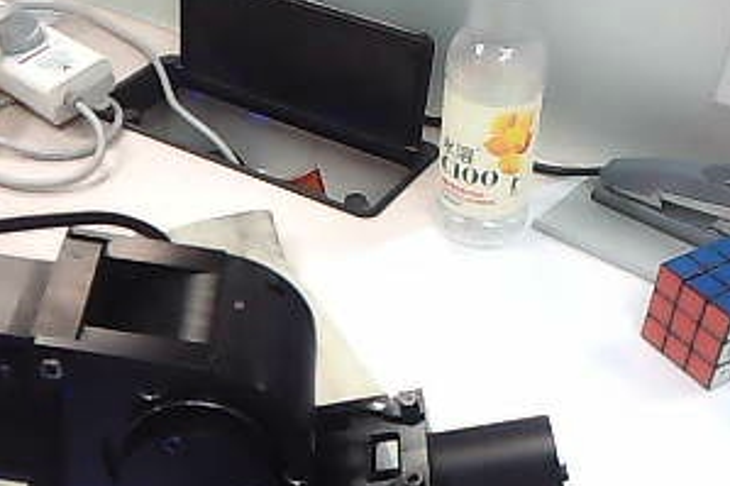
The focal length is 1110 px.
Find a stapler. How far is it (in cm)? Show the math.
Pixel: (697, 203)
Edges: (682, 239), (689, 161)
Apparent size = sqrt((689 - 682)^2 + (239 - 161)^2) = 78 px
Actual size ≈ 5.4 cm
Distance = focal length * actual size / apparent size = 1110 * 5.4 / 78 = 76.8 cm
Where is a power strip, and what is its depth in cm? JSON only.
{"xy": [57, 76], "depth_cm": 83.3}
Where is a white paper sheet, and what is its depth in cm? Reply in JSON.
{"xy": [523, 328], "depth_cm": 69.8}
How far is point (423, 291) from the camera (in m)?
0.72
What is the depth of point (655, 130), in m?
0.79
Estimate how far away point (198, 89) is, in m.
0.92
